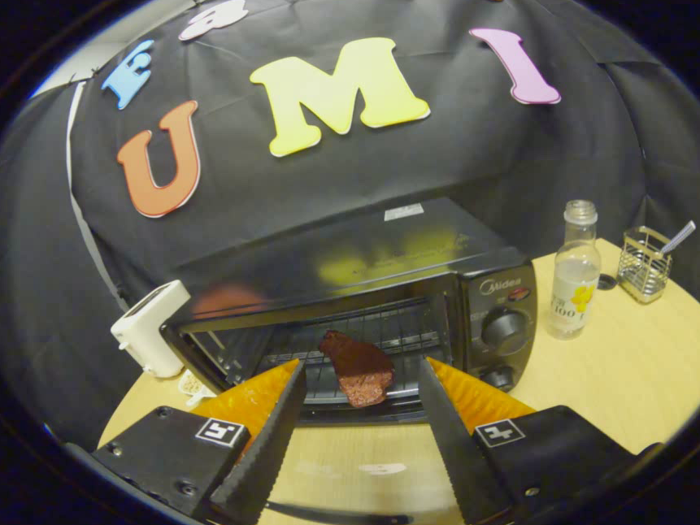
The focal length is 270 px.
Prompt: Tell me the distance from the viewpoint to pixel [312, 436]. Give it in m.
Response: 0.252

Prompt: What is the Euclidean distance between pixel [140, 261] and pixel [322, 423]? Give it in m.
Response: 0.757

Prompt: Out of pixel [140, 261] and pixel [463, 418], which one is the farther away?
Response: pixel [140, 261]

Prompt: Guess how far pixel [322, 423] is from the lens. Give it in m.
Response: 0.249

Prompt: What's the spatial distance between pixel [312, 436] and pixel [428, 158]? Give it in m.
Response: 0.562

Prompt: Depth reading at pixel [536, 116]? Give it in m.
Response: 0.379

